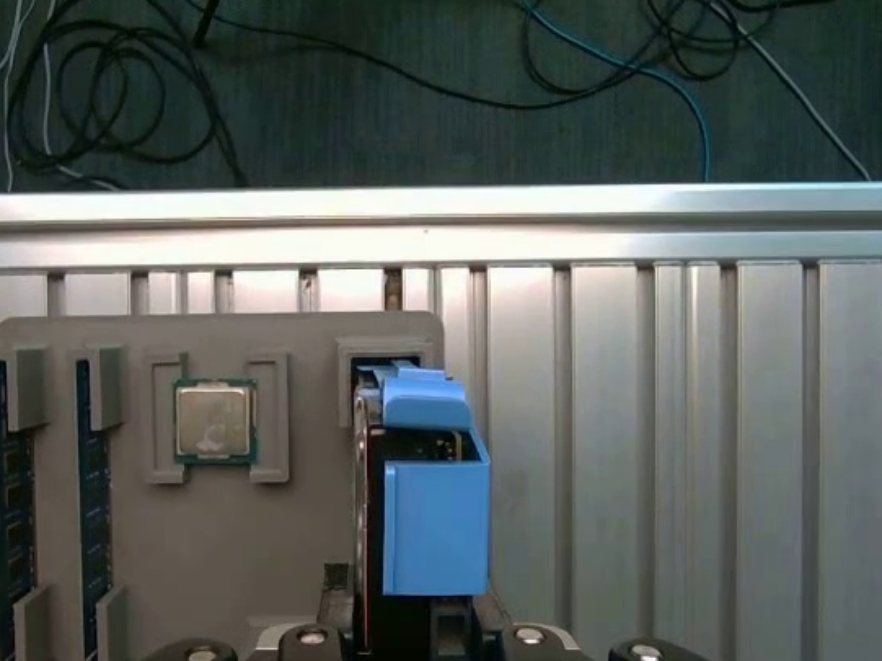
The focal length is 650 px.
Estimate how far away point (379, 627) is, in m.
0.117
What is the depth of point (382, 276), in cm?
30.6
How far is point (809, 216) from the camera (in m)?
0.305
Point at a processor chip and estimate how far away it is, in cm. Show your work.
Pixel: (216, 425)
Opposite edges: (215, 381), (215, 462)
Size in pixels = 462 - 381 = 81 px
True size ≈ 3.6 cm
Depth = focal length × true size / size in pixels = 650 × 3.6 / 81 = 28.9 cm
